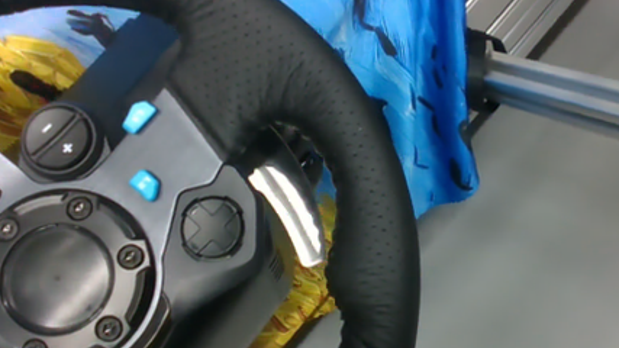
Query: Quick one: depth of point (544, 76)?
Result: Roughly 0.493 m.
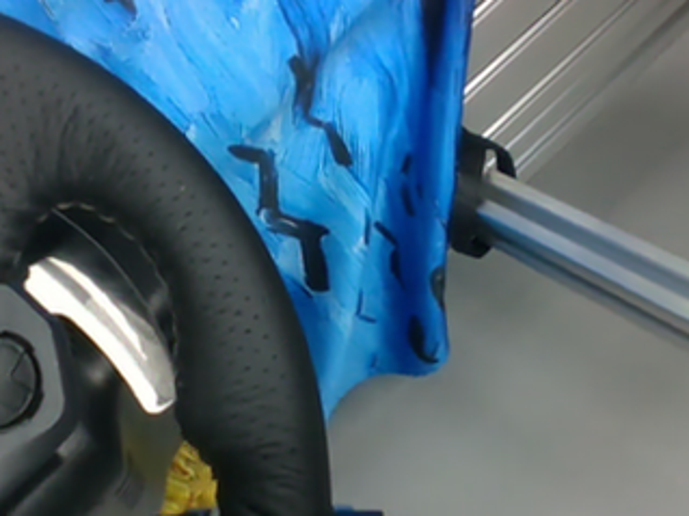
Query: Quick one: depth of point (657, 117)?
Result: Roughly 0.930 m.
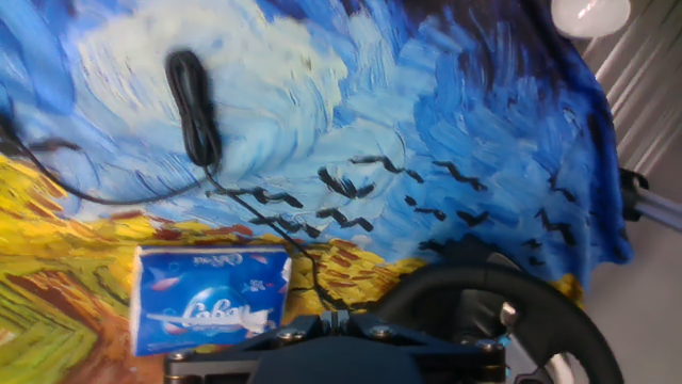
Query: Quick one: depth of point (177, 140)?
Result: Roughly 0.392 m.
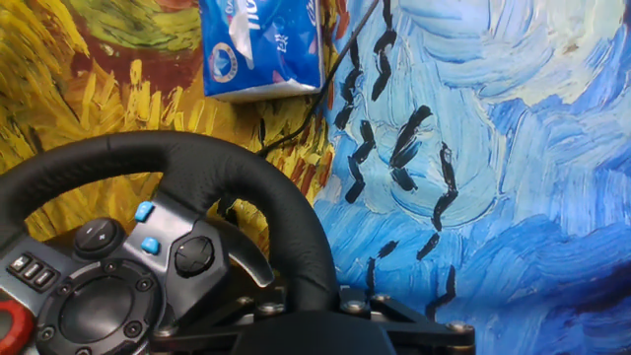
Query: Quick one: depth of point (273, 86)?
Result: Roughly 0.352 m.
